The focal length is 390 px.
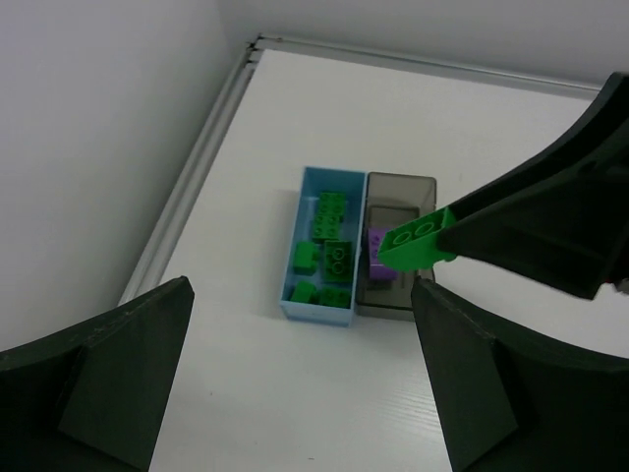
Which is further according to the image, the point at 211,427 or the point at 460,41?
the point at 460,41

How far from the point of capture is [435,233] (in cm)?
22.5

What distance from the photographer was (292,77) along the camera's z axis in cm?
60.8

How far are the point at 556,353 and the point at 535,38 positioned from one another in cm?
64.5

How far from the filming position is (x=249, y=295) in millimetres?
461

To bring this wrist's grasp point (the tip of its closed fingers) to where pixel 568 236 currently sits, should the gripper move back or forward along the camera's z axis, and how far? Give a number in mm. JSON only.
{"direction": "forward", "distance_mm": 41}

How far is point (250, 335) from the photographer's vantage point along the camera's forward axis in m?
0.44

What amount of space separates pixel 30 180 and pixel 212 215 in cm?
19.8

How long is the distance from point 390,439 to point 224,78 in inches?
25.72

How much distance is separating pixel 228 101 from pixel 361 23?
24.6cm

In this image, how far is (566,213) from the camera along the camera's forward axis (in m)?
0.19

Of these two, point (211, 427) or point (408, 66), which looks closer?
point (211, 427)

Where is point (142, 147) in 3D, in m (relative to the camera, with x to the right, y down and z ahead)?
(-0.249, -0.127, 0.544)

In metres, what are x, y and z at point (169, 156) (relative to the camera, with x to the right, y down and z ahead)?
(-0.236, -0.127, 0.609)

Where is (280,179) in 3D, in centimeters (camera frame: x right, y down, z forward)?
(-5.2, -7.8, 52.9)

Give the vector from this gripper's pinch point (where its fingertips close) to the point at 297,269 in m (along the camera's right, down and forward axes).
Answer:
(-0.017, 0.020, 0.294)

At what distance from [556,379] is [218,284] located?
0.44 metres

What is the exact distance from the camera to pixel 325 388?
1.357 ft

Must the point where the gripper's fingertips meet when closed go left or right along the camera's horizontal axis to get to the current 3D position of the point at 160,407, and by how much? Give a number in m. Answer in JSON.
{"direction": "left", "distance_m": 0.042}

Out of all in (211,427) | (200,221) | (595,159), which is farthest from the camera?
(200,221)

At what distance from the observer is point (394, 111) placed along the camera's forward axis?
0.57 m

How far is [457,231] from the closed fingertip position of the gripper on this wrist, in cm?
11.0

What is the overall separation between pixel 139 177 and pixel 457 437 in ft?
1.81

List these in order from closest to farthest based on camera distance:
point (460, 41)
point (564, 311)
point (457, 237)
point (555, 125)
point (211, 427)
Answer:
point (457, 237) → point (211, 427) → point (564, 311) → point (555, 125) → point (460, 41)

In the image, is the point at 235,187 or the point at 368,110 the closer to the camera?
the point at 235,187

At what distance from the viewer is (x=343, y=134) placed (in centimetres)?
55.7

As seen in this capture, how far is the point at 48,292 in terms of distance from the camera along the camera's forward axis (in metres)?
0.44
